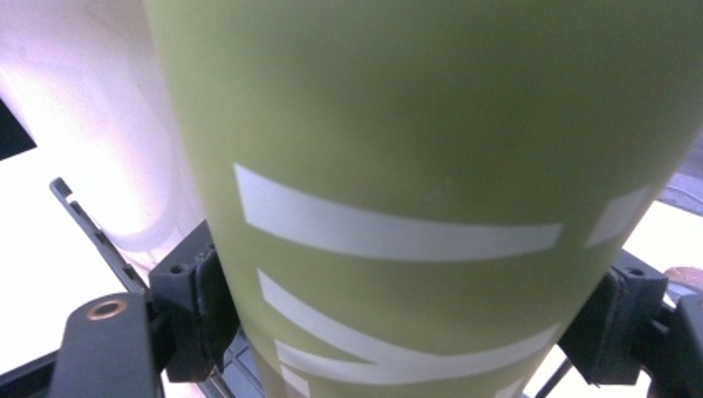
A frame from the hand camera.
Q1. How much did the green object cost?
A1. I can't tell its price from the photo.

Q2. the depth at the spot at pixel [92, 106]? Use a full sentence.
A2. Seen from the camera, the spot at pixel [92, 106] lies at a depth of 9.6 cm.

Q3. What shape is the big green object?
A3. Rounded, like a tapering cylinder

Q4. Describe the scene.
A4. A large green, rounded object with pale printed markings fills the middle of the view, between the black parts of a gripper. Behind it on the left is a blurry whitish object, and the surface below is bright white. Some dark items are partly visible in the background.

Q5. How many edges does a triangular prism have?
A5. A triangular prism has nine edges.

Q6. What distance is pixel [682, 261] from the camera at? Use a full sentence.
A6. The camera is separated from pixel [682, 261] by 25.0 cm.

